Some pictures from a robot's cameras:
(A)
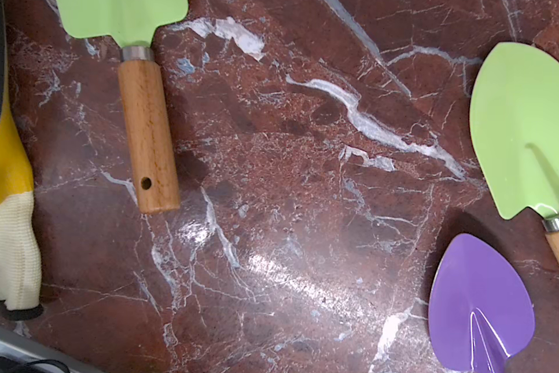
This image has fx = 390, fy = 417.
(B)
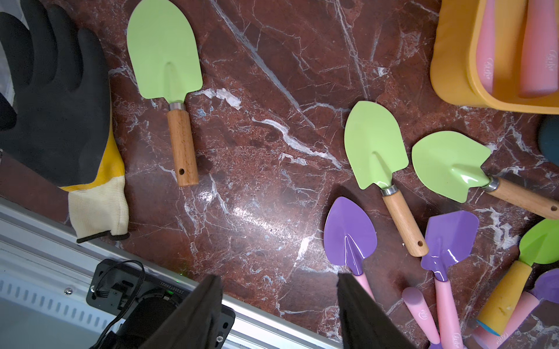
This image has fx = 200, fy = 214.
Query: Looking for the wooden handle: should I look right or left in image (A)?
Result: left
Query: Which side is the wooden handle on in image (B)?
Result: left
